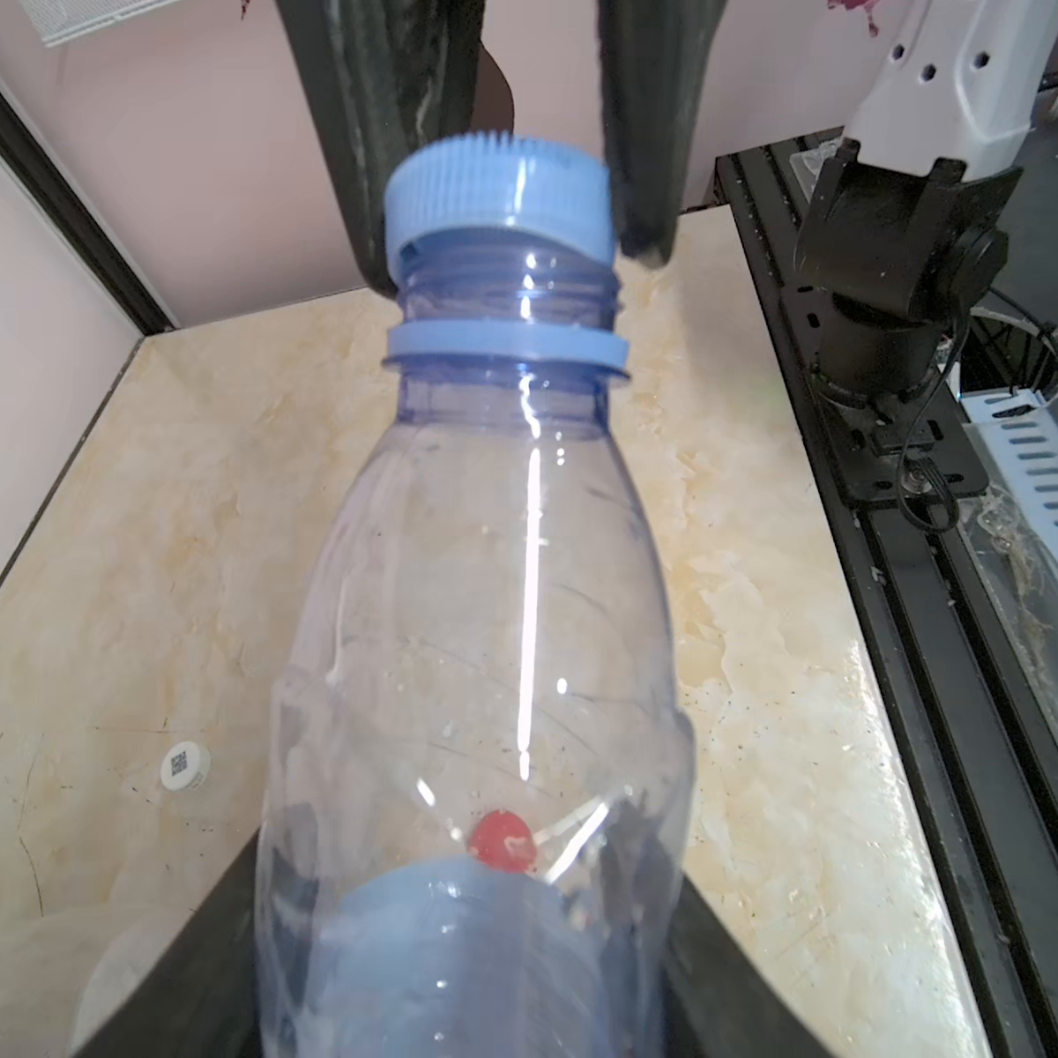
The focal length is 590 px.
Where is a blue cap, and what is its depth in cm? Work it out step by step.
Location: (481, 178)
Endpoints: (385, 214), (608, 193)
Span in pixels = √((608 - 385)² + (214 - 193)²) = 224 px
True span ≈ 2.7 cm
Depth = focal length × true span / span in pixels = 590 × 2.7 / 224 = 7.1 cm
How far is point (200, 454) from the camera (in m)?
0.59
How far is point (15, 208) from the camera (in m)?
0.67
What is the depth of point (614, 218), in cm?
7.1
